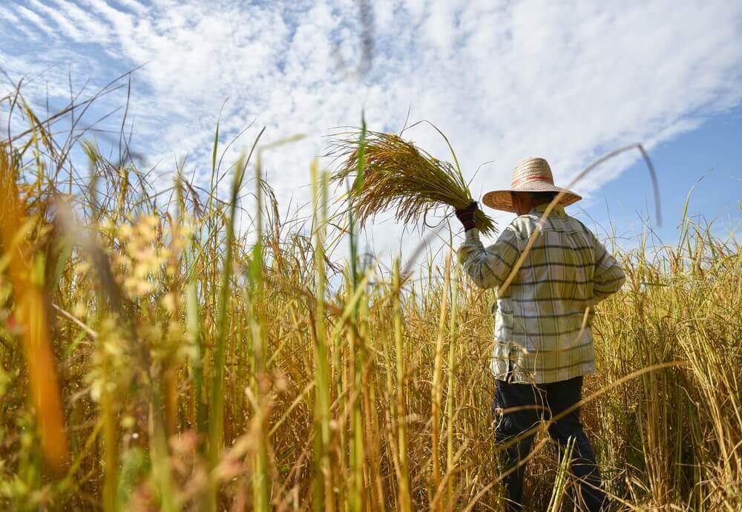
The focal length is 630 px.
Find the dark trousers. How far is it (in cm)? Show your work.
Location: (558, 433)
Endpoints: (512, 383), (593, 509)
Size in the image = sqrt((593 - 512)**2 + (509 - 383)**2) = 150 px
Physical size ~ 58.1 cm
Distance from the camera = focal length * physical size / size in the image = 630 * 58.1 / 150 = 244.0 cm
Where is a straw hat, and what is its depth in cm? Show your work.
Location: (528, 183)
Endpoints: (481, 198), (581, 196)
Size in the image = sqrt((581 - 481)**2 + (198 - 196)**2) = 100 px
Physical size ~ 43.7 cm
Distance from the camera = focal length * physical size / size in the image = 630 * 43.7 / 100 = 275.3 cm
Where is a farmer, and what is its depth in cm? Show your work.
Location: (542, 318)
Endpoints: (530, 158), (587, 508)
Size in the image = sqrt((587 - 530)**2 + (508 - 158)**2) = 355 px
Physical size ~ 138.2 cm
Distance from the camera = focal length * physical size / size in the image = 630 * 138.2 / 355 = 245.3 cm
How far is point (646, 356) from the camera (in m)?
2.608
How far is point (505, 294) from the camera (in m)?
2.516
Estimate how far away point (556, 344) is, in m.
2.411
